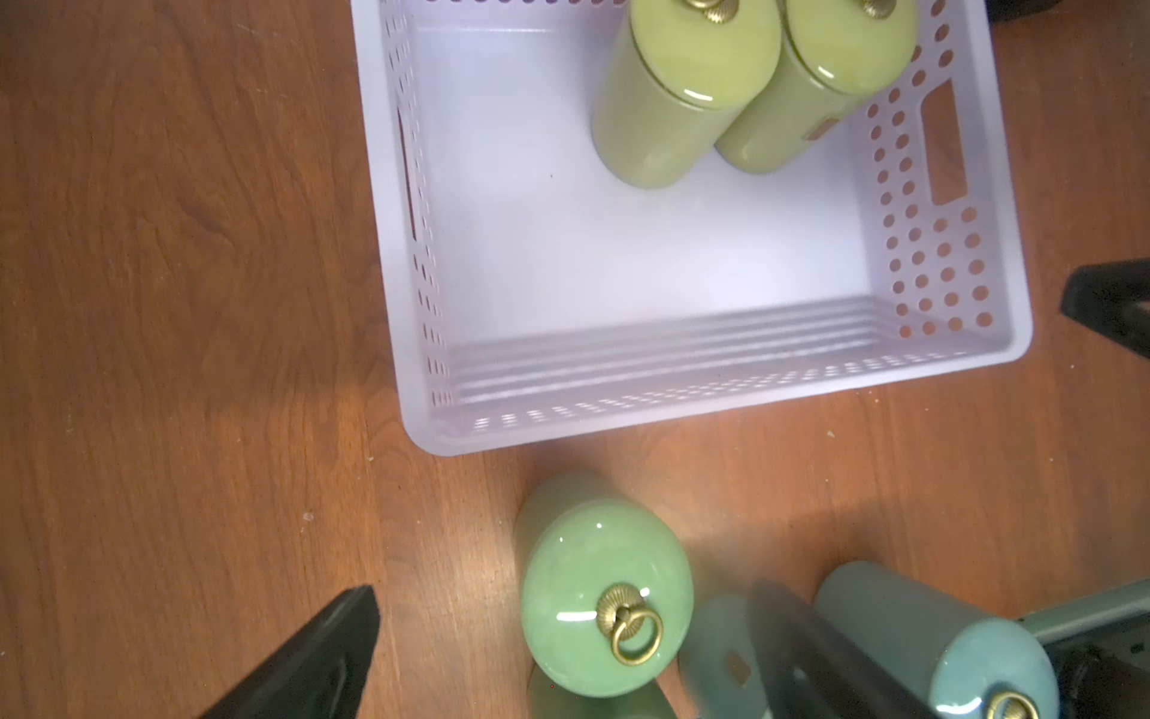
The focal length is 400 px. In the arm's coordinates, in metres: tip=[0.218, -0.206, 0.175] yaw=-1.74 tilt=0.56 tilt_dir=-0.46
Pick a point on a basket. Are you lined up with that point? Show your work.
Basket: pixel (589, 303)
Where the gripper would land: (522, 470)
Gap right in the picture ≈ 0.044 m
Gap up in the picture ≈ 0.102 m
Picture right, in the arm's axes = (cos(yaw), sin(yaw)) = (cos(-1.74), sin(-1.74)) = (-0.168, -0.986)
Picture up, in the arm's axes = (-sin(yaw), cos(yaw)) = (0.986, -0.168)
Move = gap right · picture right + gap up · picture up = 0.044 · (-0.168, -0.986) + 0.102 · (0.986, -0.168) = (0.093, -0.061) m
New position = tip + move = (0.218, -0.206) + (0.093, -0.061) = (0.311, -0.267) m
Length of the move = √(0.093² + (-0.061)²) = 0.111 m
Lined up (within 0.02 m)? 0.111 ≥ 0.02, so no
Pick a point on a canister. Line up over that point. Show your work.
Canister: pixel (696, 51)
Where the gripper would land: (522, 470)
Gap right in the picture ≈ 0.077 m
Gap up in the picture ≈ 0.198 m
Picture right, in the arm's axes = (cos(yaw), sin(yaw)) = (cos(-1.74), sin(-1.74)) = (-0.168, -0.986)
Picture up, in the arm's axes = (-sin(yaw), cos(yaw)) = (0.986, -0.168)
Move = gap right · picture right + gap up · picture up = 0.077 · (-0.168, -0.986) + 0.198 · (0.986, -0.168) = (0.182, -0.109) m
New position = tip + move = (0.218, -0.206) + (0.182, -0.109) = (0.400, -0.315) m
Length of the move = √(0.182² + (-0.109)²) = 0.212 m
Lined up before moving (within 0.02 m)? 0.212 ≥ 0.02, so no
